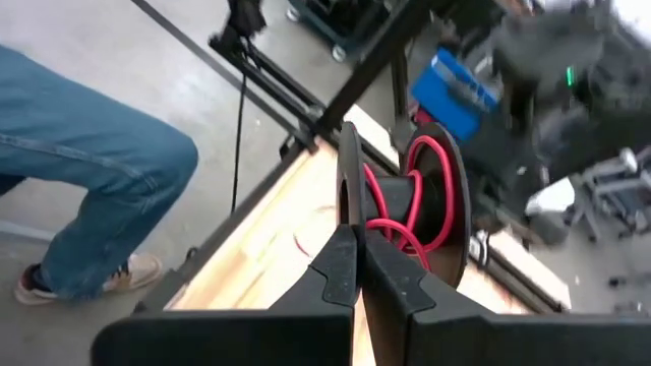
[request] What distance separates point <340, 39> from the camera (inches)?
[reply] about 93.4in
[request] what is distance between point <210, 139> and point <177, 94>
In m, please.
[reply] about 0.279m
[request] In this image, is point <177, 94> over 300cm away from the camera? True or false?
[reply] false
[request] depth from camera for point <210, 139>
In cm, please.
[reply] about 148.4cm
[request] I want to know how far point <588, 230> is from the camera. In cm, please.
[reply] about 323.8cm
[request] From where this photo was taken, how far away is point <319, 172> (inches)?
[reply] about 24.0in
